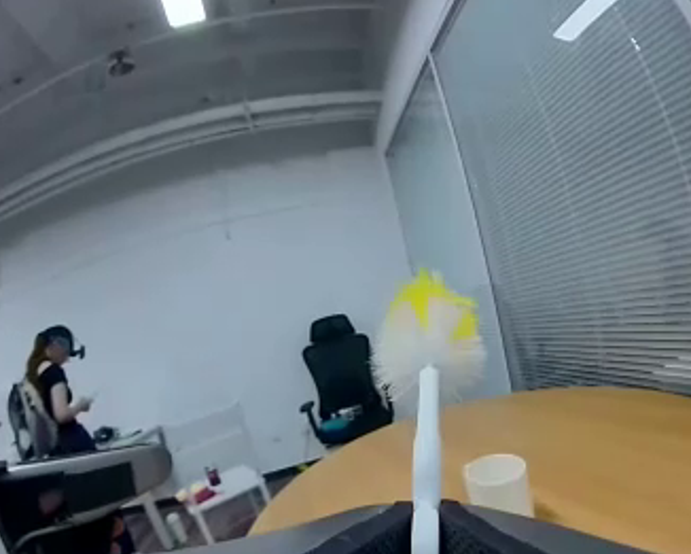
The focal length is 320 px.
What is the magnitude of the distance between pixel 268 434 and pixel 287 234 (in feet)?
5.317

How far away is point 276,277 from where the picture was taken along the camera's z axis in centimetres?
266.8

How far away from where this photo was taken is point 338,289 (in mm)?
2642

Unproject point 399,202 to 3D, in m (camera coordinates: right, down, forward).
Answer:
(0.400, -0.578, 2.481)

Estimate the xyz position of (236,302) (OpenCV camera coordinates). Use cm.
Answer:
(-87.9, 18.5, 262.0)

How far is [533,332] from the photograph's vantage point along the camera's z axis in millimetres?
1103

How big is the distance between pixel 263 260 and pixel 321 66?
1776 mm

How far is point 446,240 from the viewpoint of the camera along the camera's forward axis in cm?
176.3

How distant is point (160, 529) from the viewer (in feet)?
5.231

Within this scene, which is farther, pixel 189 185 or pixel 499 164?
pixel 189 185

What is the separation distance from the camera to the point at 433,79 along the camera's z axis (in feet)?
5.232

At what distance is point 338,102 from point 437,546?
9.063ft

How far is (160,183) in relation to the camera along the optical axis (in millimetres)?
2823

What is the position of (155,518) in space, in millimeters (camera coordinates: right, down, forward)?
(-1298, 1415, 1610)

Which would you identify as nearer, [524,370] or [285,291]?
[524,370]

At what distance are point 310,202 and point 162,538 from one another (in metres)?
2.682

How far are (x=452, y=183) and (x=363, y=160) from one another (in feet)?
4.873

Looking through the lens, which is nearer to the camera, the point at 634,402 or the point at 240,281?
the point at 634,402

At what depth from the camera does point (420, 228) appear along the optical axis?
212.8cm

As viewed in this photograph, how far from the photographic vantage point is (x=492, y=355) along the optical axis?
4.552 ft

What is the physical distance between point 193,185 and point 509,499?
3.139 metres

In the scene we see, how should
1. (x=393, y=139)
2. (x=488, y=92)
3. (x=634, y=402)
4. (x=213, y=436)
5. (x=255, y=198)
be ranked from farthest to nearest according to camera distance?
(x=255, y=198) → (x=393, y=139) → (x=213, y=436) → (x=488, y=92) → (x=634, y=402)

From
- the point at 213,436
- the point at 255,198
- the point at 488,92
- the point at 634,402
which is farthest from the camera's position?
the point at 255,198
